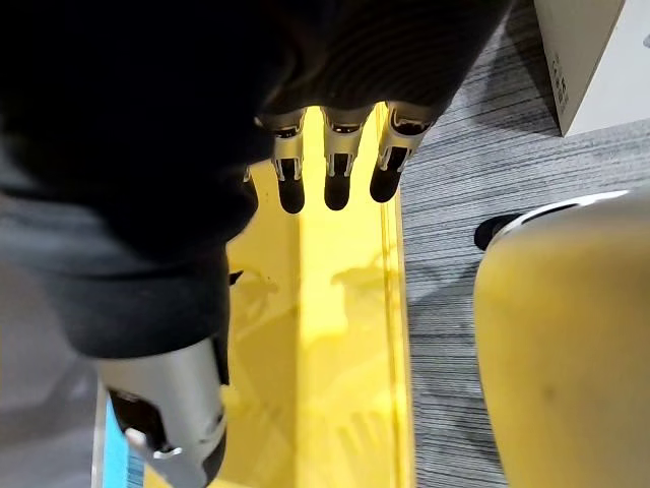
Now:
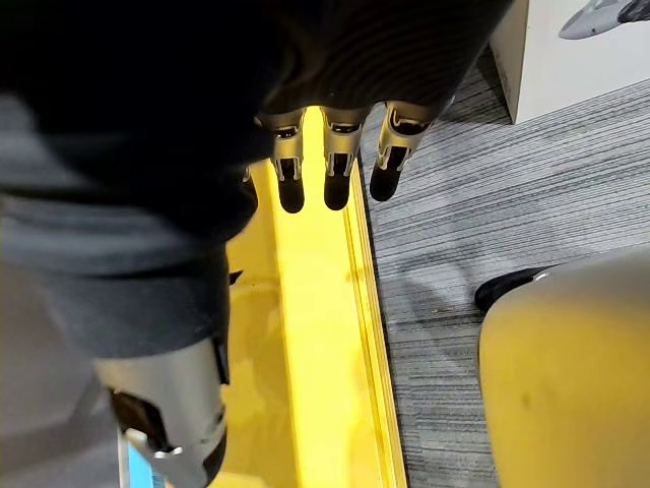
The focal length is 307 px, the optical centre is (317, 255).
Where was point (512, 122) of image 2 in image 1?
[561, 134]
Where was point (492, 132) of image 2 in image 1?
[538, 143]
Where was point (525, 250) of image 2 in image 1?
hidden
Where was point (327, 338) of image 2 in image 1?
[348, 344]
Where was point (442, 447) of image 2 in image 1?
[450, 471]
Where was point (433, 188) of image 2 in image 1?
[468, 195]
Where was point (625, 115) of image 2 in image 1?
out of view
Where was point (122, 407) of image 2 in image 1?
on the gripper
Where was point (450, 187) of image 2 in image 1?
[487, 196]
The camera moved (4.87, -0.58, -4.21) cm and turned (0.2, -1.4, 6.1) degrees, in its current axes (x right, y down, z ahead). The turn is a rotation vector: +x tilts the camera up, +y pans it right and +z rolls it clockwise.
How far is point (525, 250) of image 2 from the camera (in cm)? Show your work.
In image 1: hidden, so can't triangulate
Depth ≈ 50.6 cm
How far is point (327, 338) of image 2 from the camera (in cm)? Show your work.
In image 1: (348, 344)
Lens distortion: small
Without the rotation = (348, 344) rotated by (-0.2, 1.4, -6.1) degrees = (365, 341)
Disparity in x = 365 - 327 = 38 px
Pixels from centre = 365 - 317 = 48 px
Depth = (focal length * move right - pixels from centre * move ahead) / disparity = (307 * 4.87 - 48 * (-4.21)) / 38 = (1495.09 - (-202.08)) / 38 = 1697.17 / 38 = 44.7 cm
